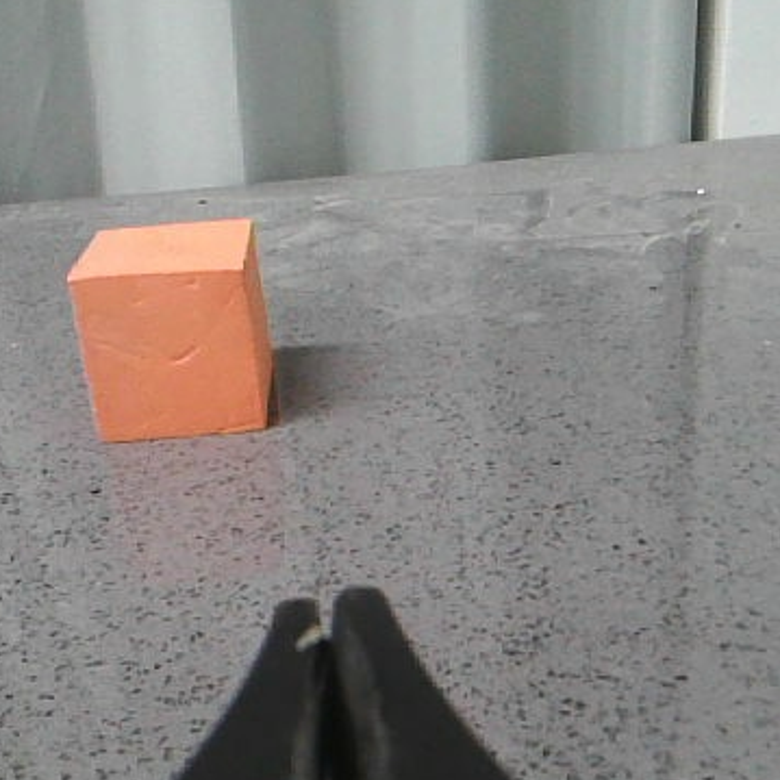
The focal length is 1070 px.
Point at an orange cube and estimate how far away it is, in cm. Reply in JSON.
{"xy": [166, 298], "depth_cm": 35.9}
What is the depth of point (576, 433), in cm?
35.5
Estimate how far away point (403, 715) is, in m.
0.086
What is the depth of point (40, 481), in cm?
36.0
